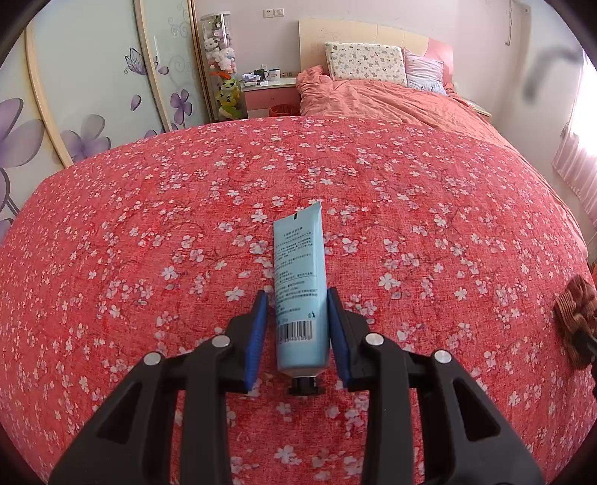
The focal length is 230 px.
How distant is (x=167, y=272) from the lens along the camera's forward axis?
141 mm

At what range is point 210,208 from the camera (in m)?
0.18

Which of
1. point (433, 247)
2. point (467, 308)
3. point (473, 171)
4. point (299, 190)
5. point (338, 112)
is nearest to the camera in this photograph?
point (467, 308)

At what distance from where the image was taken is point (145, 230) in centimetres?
16.7

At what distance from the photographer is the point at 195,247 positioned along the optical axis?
0.15 metres

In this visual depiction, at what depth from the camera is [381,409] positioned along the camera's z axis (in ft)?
0.15

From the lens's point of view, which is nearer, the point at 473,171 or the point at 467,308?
the point at 467,308

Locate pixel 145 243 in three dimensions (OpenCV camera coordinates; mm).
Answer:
(-124, 1, 158)

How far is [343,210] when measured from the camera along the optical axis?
0.17m

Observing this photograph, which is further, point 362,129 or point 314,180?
point 362,129

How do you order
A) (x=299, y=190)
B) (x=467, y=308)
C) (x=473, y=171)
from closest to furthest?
1. (x=467, y=308)
2. (x=299, y=190)
3. (x=473, y=171)

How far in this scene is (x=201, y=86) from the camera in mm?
1544

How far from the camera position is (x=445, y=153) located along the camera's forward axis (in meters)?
0.24

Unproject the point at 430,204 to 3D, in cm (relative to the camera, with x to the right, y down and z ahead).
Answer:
(11.7, -3.4, 17.9)

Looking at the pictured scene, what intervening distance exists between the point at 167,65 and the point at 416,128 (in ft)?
5.12

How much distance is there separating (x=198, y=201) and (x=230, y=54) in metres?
1.91

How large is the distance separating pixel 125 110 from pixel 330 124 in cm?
112.4

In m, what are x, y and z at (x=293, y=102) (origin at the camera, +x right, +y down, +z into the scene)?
(-0.032, -1.055, 1.514)

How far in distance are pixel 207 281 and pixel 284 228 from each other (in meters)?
0.06

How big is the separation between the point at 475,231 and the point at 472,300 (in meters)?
0.07

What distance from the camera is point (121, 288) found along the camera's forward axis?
0.13 meters

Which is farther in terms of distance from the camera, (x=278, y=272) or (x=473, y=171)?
(x=473, y=171)

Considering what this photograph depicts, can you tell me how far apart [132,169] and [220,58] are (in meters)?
1.76
